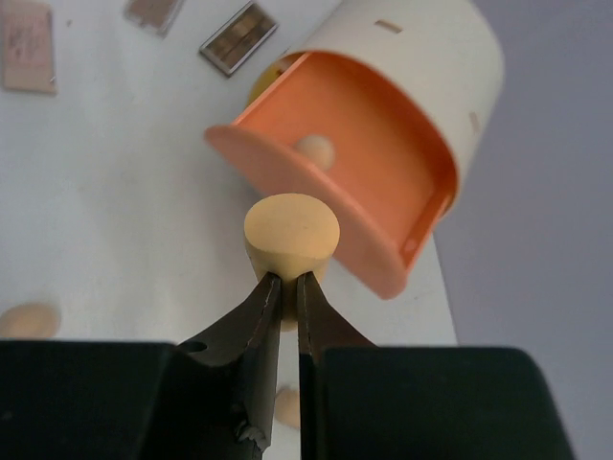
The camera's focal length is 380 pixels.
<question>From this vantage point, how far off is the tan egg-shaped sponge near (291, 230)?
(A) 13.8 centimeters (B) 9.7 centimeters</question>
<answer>(A) 13.8 centimeters</answer>
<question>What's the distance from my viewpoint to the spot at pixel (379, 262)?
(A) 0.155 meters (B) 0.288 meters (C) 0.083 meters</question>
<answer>(B) 0.288 meters</answer>
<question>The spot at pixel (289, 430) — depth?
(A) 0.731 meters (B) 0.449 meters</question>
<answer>(B) 0.449 meters</answer>
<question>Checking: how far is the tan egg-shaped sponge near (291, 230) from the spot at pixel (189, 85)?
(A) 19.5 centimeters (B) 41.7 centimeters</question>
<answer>(B) 41.7 centimeters</answer>
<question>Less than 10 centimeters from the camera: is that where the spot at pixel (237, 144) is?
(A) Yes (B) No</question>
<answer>(B) No</answer>
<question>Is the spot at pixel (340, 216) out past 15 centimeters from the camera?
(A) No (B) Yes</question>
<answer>(B) Yes</answer>
